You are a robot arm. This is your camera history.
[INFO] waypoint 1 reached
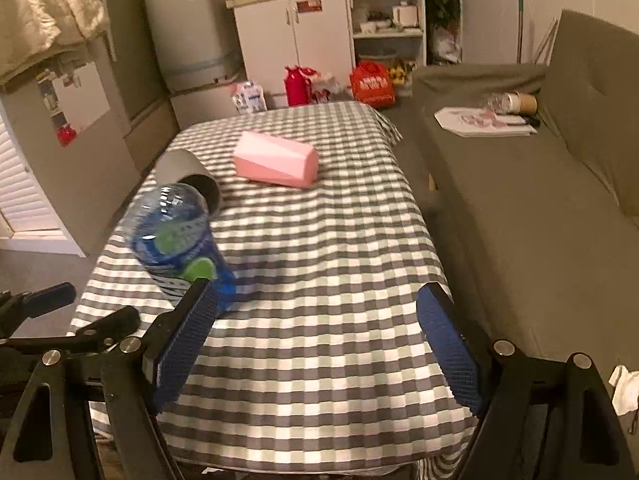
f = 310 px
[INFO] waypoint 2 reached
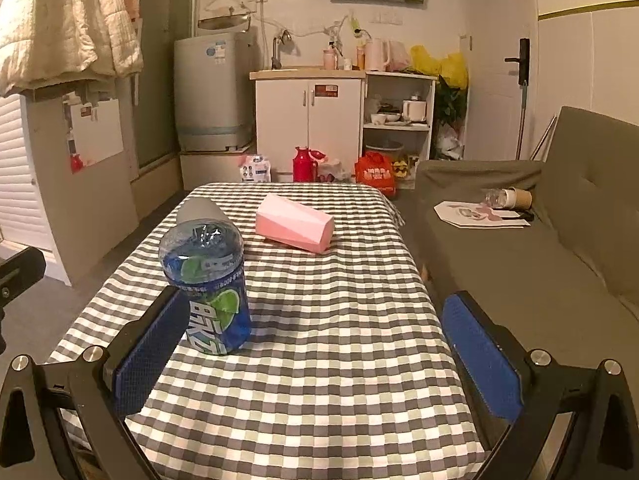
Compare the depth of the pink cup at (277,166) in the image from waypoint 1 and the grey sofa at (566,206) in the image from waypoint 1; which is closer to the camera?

pink cup

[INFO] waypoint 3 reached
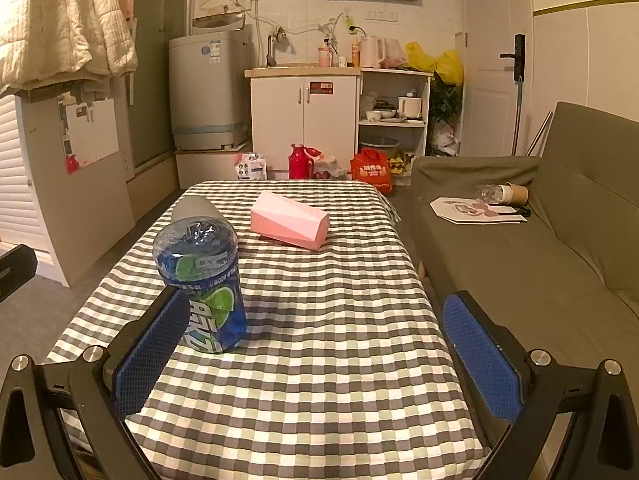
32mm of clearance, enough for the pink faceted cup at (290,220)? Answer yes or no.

No

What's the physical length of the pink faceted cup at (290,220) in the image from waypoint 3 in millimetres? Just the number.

107

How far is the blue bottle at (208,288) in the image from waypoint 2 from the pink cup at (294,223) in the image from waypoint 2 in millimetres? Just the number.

193

